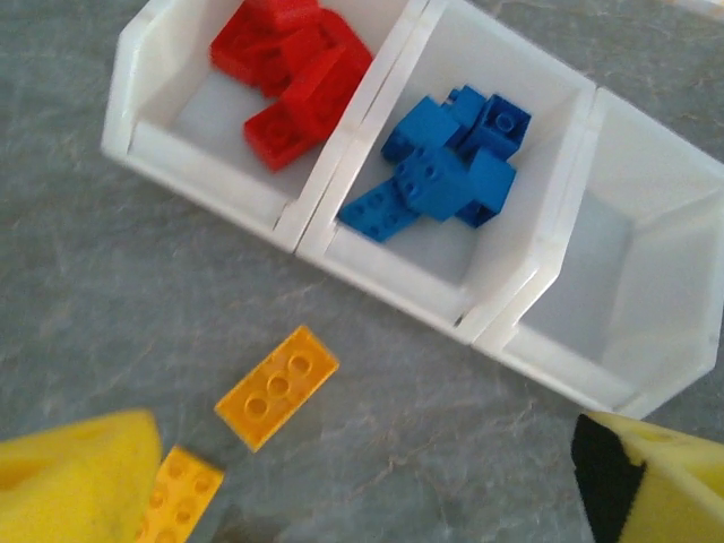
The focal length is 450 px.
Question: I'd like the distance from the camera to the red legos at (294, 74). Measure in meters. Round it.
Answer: It's about 0.27 meters away.

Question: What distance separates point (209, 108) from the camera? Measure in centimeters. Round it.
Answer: Depth: 29 centimeters.

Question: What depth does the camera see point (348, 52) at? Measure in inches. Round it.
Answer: About 11 inches from the camera.

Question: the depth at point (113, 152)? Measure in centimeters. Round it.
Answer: Around 24 centimeters.

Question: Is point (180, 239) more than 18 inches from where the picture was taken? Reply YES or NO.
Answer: NO.

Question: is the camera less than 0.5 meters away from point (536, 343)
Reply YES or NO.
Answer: YES.

